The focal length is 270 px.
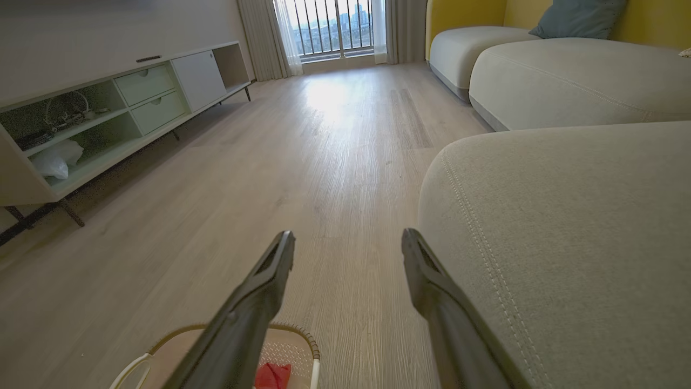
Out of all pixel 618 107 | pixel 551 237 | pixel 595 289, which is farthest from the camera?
pixel 618 107

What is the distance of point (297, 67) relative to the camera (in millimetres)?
3210

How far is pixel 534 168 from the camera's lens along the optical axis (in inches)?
12.92

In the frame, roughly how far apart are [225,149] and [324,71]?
2.165m

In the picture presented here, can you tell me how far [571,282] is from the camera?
0.203 meters

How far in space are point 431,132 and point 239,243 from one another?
1.035 meters

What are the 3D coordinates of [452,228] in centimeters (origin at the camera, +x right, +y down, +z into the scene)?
(13.3, 4.3, 33.1)

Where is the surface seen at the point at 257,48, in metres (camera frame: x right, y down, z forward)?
(-1.005, -1.682, 3.057)

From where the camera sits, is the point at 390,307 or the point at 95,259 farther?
the point at 95,259

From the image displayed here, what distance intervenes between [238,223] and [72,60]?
1271mm

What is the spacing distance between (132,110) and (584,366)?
169.5cm

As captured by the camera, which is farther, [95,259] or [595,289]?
[95,259]

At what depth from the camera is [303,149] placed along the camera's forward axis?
1.381m

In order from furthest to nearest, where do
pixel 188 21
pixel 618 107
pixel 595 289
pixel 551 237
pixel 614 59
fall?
pixel 188 21
pixel 614 59
pixel 618 107
pixel 551 237
pixel 595 289

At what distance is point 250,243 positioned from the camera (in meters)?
0.835

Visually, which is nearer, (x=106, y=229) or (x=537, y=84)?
(x=537, y=84)

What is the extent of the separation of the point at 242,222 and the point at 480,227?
816 mm

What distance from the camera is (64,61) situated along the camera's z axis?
1.216 metres

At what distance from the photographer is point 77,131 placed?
104.8 cm

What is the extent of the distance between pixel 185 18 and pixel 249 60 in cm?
105.2

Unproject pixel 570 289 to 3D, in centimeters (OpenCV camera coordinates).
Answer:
(17.2, 7.2, 20.0)

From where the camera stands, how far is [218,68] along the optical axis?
80.56 inches

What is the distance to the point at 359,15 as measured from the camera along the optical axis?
309.2cm
